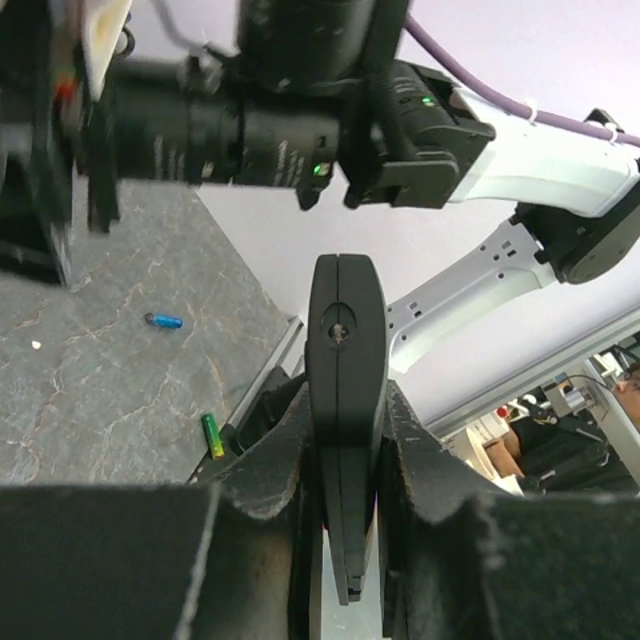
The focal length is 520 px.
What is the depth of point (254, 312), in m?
0.731
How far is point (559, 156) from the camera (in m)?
0.351
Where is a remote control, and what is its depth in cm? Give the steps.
Pixel: (346, 387)
Opposite edges: (312, 428), (380, 428)
Apparent size = 380 - 312 = 68 px
Physical size ≈ 1.2 cm
Distance = focal length * physical size / apparent size = 520 * 1.2 / 68 = 9.2 cm
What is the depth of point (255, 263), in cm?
83.8
